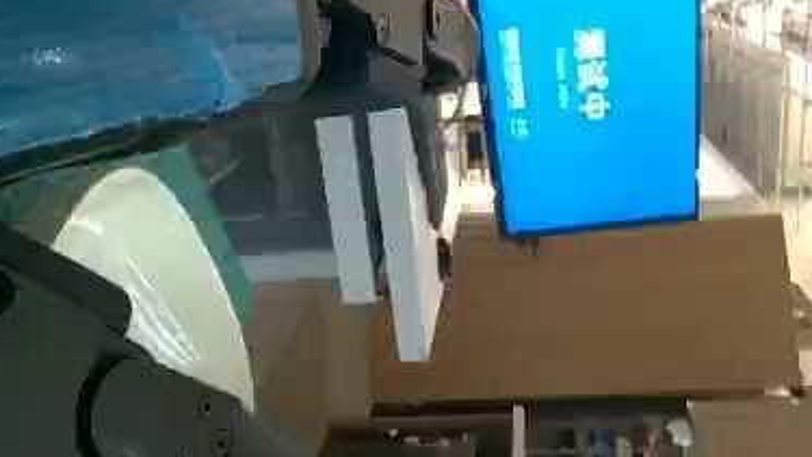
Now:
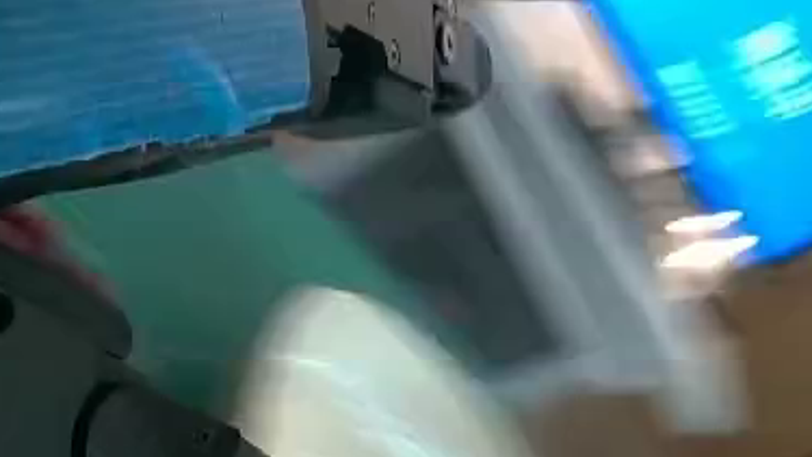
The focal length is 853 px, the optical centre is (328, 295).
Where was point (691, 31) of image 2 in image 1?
[533, 6]
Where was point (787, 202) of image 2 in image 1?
[556, 188]
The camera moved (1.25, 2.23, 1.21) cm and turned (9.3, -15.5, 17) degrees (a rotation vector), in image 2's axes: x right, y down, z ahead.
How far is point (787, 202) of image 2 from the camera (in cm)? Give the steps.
Match in image 1: (556, 188)
Lens distortion: small
With the camera's turn undone = (556, 188) rotated by (-9.3, 15.5, -17) degrees = (794, 217)
Shift in y = 217 - 202 = 15 px
Pixels from centre = 217 - 295 = -78 px
Depth = (focal length * move down - pixels from centre * move ahead) / shift = (853 * 2.23 - (-78) * 1.21) / 15 = (1902.19 - (-94.38)) / 15 = 1996.57 / 15 = 133.1 cm
